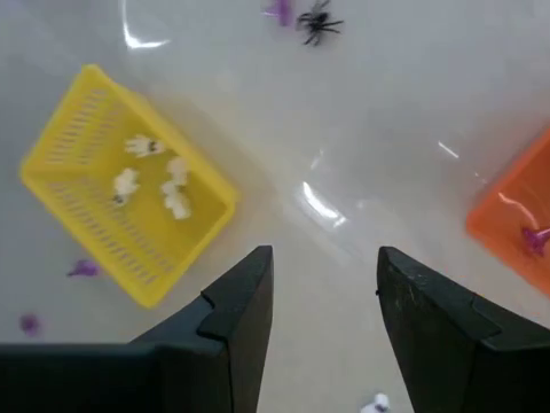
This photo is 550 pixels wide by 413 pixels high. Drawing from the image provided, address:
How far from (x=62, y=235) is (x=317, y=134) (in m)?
0.269

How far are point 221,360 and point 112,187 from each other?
319 millimetres

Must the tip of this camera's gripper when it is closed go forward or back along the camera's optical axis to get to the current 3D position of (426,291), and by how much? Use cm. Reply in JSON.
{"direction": "back", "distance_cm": 3.3}

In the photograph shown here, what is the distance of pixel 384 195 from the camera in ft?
0.910

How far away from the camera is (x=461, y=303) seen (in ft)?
0.229

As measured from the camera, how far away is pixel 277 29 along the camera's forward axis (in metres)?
0.283

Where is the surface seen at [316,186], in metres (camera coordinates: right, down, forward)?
(0.034, -0.016, 0.292)

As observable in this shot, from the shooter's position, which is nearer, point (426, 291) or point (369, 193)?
point (426, 291)

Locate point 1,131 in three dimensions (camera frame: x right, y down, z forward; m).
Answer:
(-0.266, -0.073, 0.378)

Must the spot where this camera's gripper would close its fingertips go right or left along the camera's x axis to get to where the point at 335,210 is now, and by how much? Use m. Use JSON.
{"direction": "right", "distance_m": 0.030}

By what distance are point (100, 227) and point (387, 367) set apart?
260mm

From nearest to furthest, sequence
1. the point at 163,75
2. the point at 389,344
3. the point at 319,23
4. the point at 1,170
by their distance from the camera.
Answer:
1. the point at 319,23
2. the point at 389,344
3. the point at 163,75
4. the point at 1,170

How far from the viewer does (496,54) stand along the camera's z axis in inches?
9.51

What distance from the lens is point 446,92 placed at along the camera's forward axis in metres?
0.254

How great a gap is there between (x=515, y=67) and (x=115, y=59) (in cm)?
31.5

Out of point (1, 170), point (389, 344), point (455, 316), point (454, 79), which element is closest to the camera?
point (455, 316)

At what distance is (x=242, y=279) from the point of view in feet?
0.272

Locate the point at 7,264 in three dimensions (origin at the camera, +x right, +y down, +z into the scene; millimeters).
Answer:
(-276, 60, 402)

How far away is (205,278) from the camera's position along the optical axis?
33.4 cm

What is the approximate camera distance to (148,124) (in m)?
0.264

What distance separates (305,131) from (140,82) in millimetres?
151

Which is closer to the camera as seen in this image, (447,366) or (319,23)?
(447,366)

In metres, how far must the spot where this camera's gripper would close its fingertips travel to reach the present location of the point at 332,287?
0.200

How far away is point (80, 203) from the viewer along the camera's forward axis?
1.047 feet

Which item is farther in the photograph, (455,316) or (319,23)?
(319,23)

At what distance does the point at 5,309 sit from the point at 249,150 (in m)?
0.325

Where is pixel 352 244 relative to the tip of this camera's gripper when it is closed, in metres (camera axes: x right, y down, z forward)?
(0.044, 0.012, 0.182)
